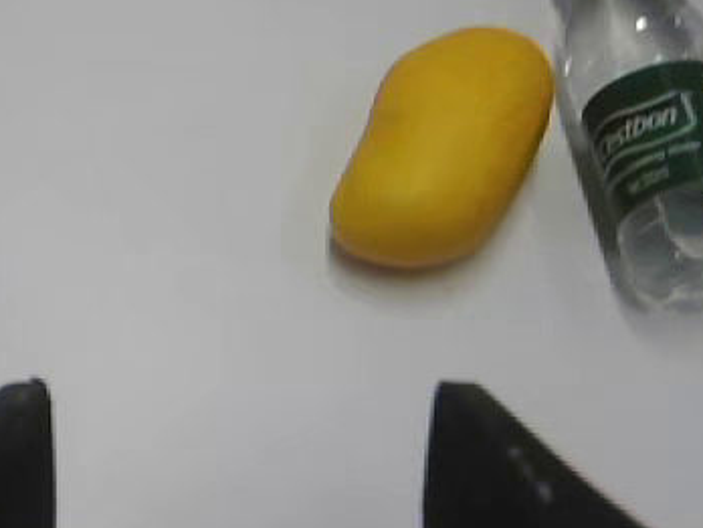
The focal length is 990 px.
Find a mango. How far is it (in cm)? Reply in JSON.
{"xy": [455, 126], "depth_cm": 36.4}
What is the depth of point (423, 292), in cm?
38.0
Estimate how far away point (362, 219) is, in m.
0.359
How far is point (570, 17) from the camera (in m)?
0.432
